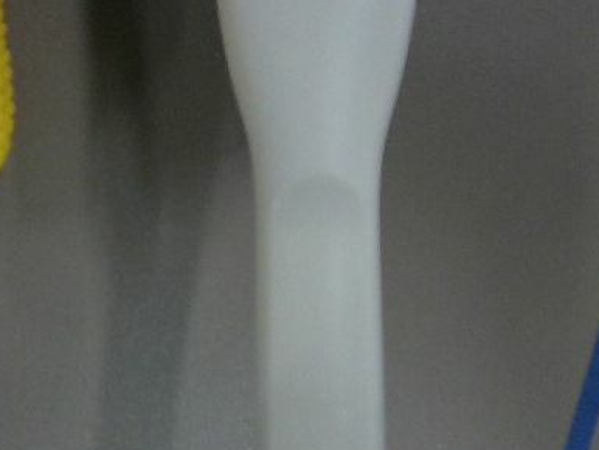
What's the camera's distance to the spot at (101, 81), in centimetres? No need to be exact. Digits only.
20
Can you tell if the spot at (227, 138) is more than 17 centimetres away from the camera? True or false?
True
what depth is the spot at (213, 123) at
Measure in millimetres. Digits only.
214
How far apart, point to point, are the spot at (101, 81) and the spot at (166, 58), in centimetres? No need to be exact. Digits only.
2
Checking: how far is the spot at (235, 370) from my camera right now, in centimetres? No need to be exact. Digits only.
24
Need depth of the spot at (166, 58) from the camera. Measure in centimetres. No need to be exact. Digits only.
21
